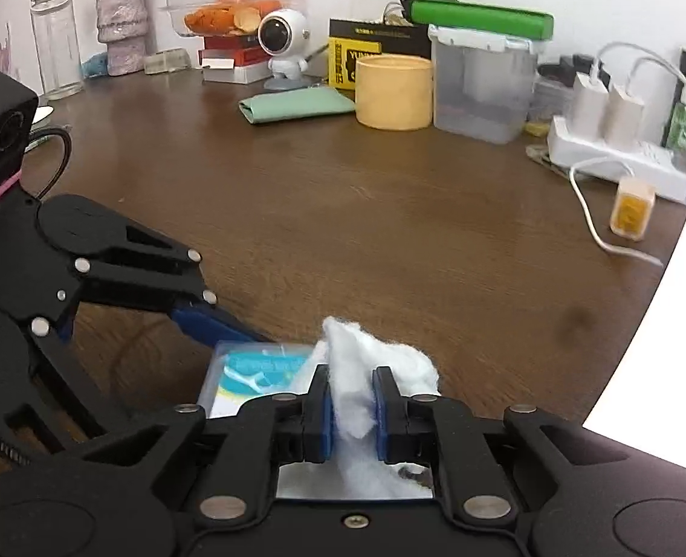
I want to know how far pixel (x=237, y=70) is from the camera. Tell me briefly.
29.1 inches.
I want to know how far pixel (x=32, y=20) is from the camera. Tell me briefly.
27.5 inches.
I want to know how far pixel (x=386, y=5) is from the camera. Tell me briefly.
25.5 inches.
